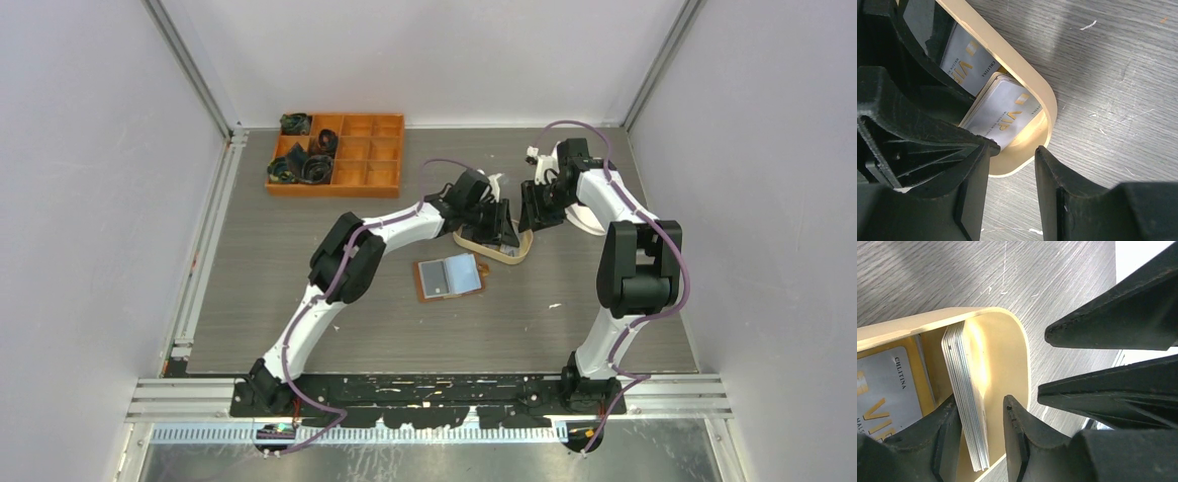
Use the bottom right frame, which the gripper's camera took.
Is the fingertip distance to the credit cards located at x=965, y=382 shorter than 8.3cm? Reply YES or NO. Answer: YES
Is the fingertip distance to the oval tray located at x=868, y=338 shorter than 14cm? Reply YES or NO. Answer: YES
